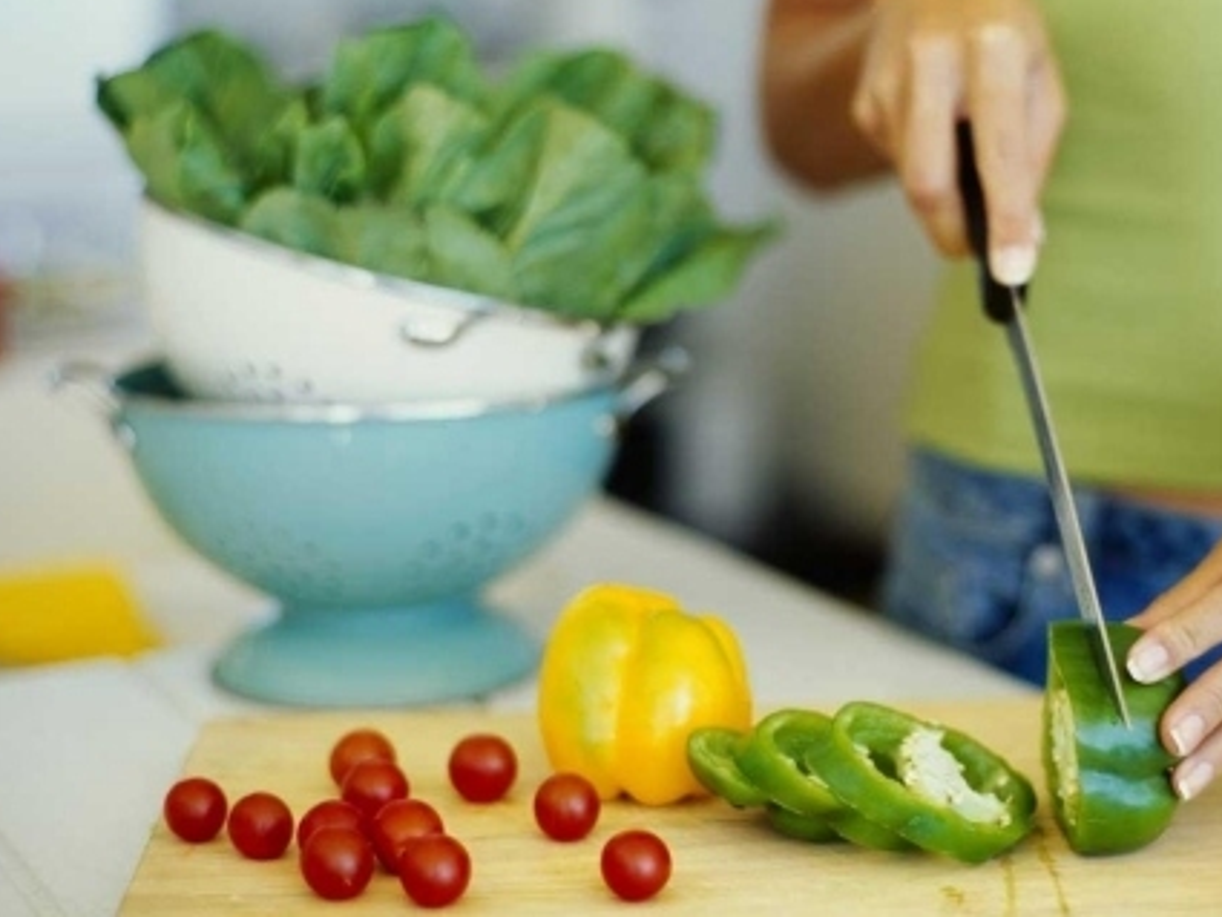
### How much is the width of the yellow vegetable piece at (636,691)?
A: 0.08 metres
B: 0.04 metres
A

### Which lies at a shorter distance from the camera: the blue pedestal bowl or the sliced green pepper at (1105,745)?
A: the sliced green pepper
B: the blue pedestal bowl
A

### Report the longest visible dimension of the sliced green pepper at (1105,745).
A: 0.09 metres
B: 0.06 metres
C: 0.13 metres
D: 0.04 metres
A

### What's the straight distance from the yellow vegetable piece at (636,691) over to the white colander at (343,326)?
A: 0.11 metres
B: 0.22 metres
B

